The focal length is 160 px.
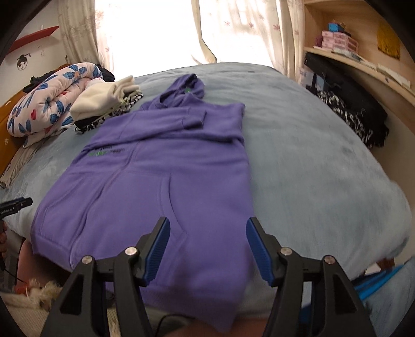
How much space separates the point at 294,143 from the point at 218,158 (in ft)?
0.617

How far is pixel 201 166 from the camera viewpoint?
28.9 centimetres

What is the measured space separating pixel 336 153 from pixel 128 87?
32.54 inches

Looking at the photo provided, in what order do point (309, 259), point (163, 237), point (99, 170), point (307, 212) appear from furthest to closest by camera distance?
point (99, 170), point (307, 212), point (163, 237), point (309, 259)

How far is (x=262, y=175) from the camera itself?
271mm

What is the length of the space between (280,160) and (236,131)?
0.121 metres

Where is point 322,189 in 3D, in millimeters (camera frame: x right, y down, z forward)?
(206, 19, 229)

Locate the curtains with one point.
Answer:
(83, 33)

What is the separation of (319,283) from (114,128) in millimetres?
595

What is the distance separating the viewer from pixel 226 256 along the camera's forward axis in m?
0.157

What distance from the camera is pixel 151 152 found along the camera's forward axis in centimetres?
33.7

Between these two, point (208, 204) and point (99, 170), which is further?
point (99, 170)

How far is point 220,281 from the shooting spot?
13.6 centimetres

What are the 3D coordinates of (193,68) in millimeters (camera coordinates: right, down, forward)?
(-114, -827, 982)

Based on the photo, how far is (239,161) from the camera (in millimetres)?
290

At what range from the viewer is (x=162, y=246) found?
0.095 metres

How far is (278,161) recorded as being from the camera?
0.290 metres

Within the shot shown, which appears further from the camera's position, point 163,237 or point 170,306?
point 170,306
